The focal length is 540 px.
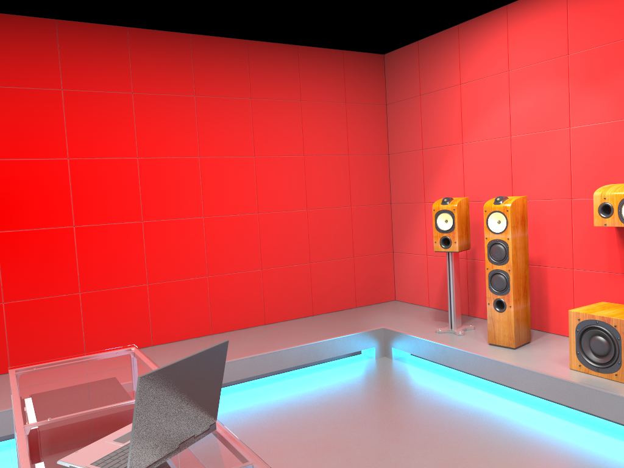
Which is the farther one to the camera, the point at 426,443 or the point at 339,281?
the point at 339,281

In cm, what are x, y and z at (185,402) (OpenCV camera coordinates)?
(-34, 45, 145)

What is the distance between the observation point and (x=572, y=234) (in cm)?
383

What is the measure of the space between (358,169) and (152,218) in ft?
6.77

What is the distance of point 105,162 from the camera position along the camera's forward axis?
4104mm

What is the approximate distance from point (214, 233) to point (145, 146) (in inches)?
35.4

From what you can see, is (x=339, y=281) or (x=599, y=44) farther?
(x=339, y=281)

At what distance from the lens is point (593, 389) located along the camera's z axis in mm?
2943

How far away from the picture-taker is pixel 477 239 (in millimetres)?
4583

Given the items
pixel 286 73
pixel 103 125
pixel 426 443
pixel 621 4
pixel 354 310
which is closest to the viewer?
pixel 426 443

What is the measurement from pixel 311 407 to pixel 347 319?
1450 mm

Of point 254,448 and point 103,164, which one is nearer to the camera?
point 254,448

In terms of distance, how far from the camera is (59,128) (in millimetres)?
3930

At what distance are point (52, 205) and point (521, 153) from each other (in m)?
3.52

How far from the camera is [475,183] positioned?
4550mm

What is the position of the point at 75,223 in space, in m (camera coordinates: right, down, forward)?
(-1.76, -0.07, 4.01)

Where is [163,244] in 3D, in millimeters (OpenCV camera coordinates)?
(-1198, 81, 4345)

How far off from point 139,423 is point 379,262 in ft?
14.2

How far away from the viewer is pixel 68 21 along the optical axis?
12.9 ft

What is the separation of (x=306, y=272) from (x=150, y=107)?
1982 millimetres

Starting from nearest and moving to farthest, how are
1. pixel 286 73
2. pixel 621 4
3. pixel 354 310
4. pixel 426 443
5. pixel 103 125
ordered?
pixel 426 443 < pixel 621 4 < pixel 103 125 < pixel 286 73 < pixel 354 310

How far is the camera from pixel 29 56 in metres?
3.82

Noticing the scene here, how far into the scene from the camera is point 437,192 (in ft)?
16.2
